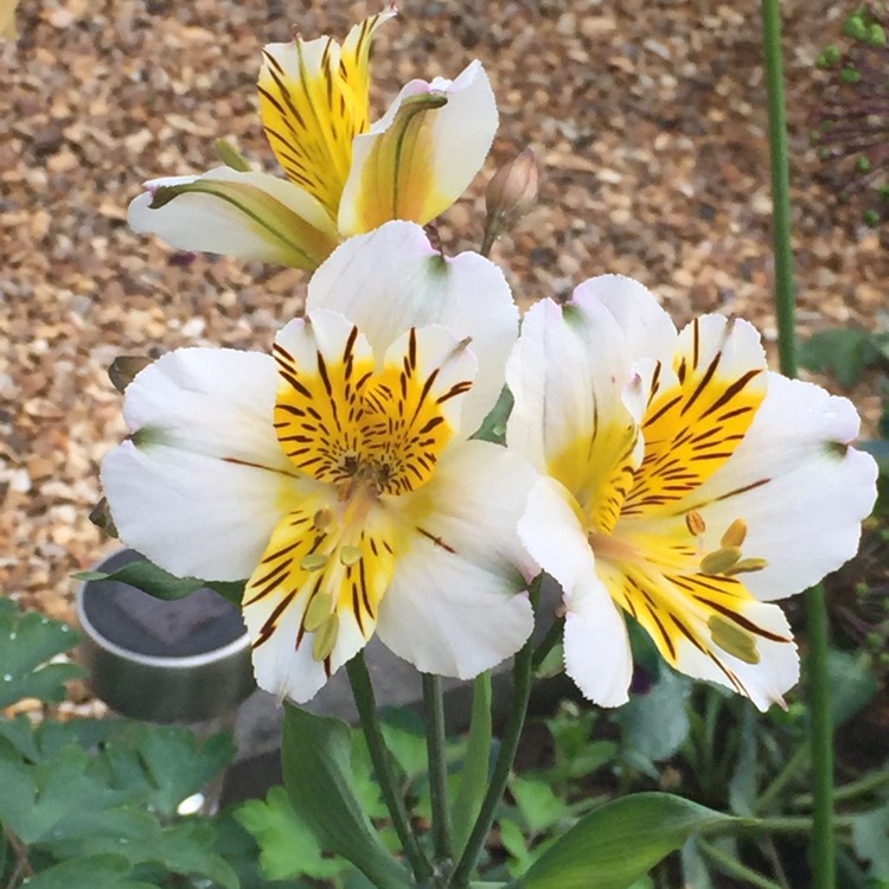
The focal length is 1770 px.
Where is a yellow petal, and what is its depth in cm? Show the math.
Pixel: (317, 106)
Endpoints: (305, 189), (328, 37)
Size in the image = sqrt((328 - 305)^2 + (189 - 37)^2) = 154 px
Physical size ≈ 2.6 cm
Distance = focal length * physical size / size in the image = 1770 * 2.6 / 154 = 29.9 cm
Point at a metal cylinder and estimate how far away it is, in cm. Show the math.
Pixel: (161, 651)
Endpoints: (76, 601), (249, 694)
Size in the image = sqrt((249 - 76)^2 + (694 - 601)^2) = 196 px
Physical size ≈ 5.7 cm
Distance = focal length * physical size / size in the image = 1770 * 5.7 / 196 = 51.5 cm
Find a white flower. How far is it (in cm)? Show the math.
Pixel: (344, 468)
Endpoints: (276, 692), (415, 226)
Size in the image = sqrt((415 - 276)^2 + (692 - 226)^2) = 486 px
Physical size ≈ 7.4 cm
Distance = focal length * physical size / size in the image = 1770 * 7.4 / 486 = 27.0 cm
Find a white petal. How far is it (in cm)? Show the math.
Pixel: (199, 462)
Endpoints: (192, 574), (209, 349)
Size in the image = sqrt((209 - 192)^2 + (574 - 349)^2) = 226 px
Physical size ≈ 3.4 cm
Distance = focal length * physical size / size in the image = 1770 * 3.4 / 226 = 26.6 cm
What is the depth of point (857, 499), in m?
0.282
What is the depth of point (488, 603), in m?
0.264
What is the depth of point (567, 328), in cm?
26.7
